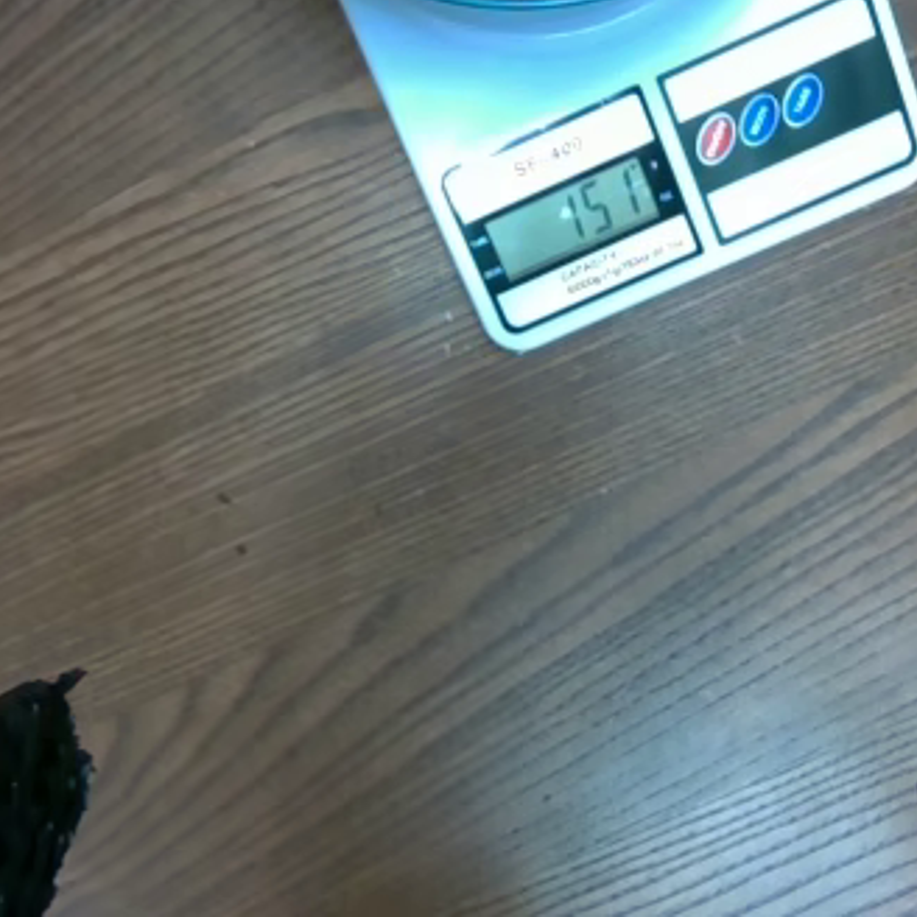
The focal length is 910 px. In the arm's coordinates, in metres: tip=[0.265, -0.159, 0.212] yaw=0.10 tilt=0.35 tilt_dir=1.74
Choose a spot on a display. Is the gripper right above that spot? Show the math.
Display: at (594, 208)
Spot straight below the gripper: (539, 448)
Gap right in the picture ~ 0.016 m
Gap up in the picture ~ 0.080 m
Picture right, in the arm's axes = (cos(yaw), sin(yaw)) = (cos(0.10), sin(0.10)) = (0.995, 0.100)
Picture up, in the arm's axes = (-sin(yaw), cos(yaw)) = (-0.100, 0.995)
Move = gap right * picture right + gap up * picture up = 0.016 * (0.995, 0.100) + 0.080 * (-0.100, 0.995) = (0.008, 0.081) m
Goal = tip + move = (0.265, -0.159) + (0.008, 0.081) = (0.273, -0.078) m
Length of the move = sqrt(0.008**2 + 0.081**2) = 0.081 m
Lined up (within 0.02 m)? 0.081 >= 0.02, so no
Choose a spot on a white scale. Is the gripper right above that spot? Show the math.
White scale: at (650, 130)
Spot straight below the gripper: (539, 448)
Gap right in the picture ~ 0.033 m
Gap up in the picture ~ 0.103 m
Picture right, in the arm's axes = (cos(yaw), sin(yaw)) = (cos(0.10), sin(0.10)) = (0.995, 0.100)
Picture up, in the arm's axes = (-sin(yaw), cos(yaw)) = (-0.100, 0.995)
Move = gap right * picture right + gap up * picture up = 0.033 * (0.995, 0.100) + 0.103 * (-0.100, 0.995) = (0.023, 0.106) m
Goal = tip + move = (0.265, -0.159) + (0.023, 0.106) = (0.288, -0.053) m
Length of the move = sqrt(0.023**2 + 0.106**2) = 0.108 m
Lined up (within 0.02 m)? 0.108 >= 0.02, so no
